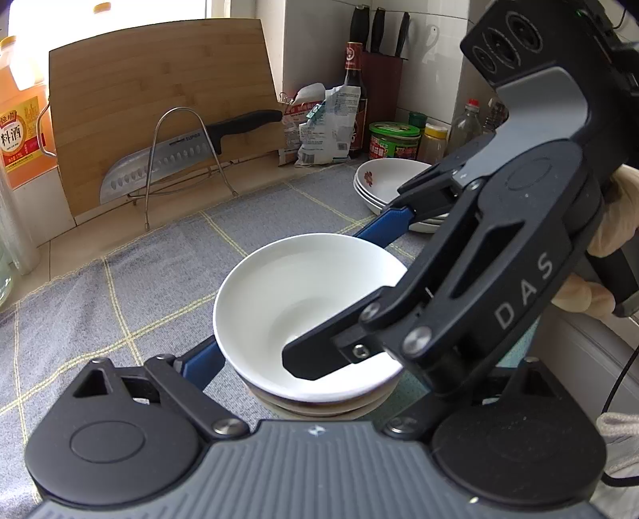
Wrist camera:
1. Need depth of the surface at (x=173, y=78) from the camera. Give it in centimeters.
32.5 centimeters.
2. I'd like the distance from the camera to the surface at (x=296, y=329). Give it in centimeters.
18.6 centimeters.
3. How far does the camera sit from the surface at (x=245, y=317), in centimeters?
16.4 centimeters.
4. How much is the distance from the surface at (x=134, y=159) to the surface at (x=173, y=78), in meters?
0.133 meters.
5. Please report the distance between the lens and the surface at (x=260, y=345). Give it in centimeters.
16.2 centimeters.
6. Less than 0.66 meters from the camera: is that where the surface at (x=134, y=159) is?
Yes.
